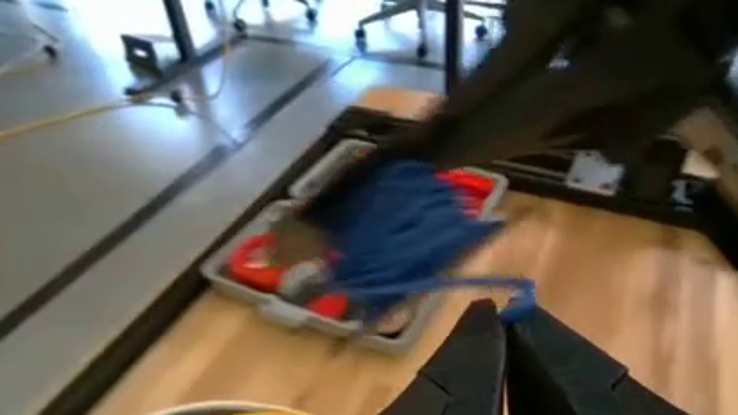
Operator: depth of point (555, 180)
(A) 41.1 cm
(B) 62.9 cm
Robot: (B)
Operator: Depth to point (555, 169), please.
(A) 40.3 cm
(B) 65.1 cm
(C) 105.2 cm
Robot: (B)
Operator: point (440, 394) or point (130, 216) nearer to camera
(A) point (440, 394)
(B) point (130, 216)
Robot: (A)
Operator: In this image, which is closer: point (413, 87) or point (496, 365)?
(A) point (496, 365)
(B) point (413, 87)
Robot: (A)
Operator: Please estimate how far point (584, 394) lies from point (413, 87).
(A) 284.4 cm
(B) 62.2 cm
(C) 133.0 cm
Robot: (A)
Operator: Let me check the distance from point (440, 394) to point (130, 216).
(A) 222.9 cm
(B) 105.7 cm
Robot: (A)
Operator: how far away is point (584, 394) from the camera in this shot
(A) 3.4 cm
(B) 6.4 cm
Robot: (B)
